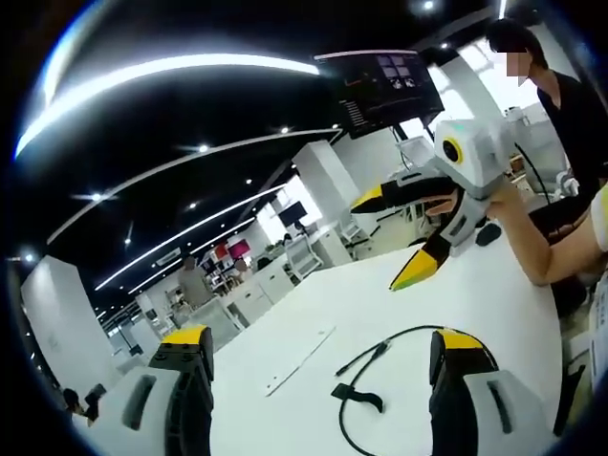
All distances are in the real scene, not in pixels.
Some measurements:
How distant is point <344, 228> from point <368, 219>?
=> 107.6 cm
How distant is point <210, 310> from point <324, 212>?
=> 340.7 cm
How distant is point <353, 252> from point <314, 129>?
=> 279.2 cm
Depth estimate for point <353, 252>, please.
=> 371.8 cm
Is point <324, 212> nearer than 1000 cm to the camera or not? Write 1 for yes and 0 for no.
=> 1
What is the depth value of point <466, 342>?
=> 6.5 cm
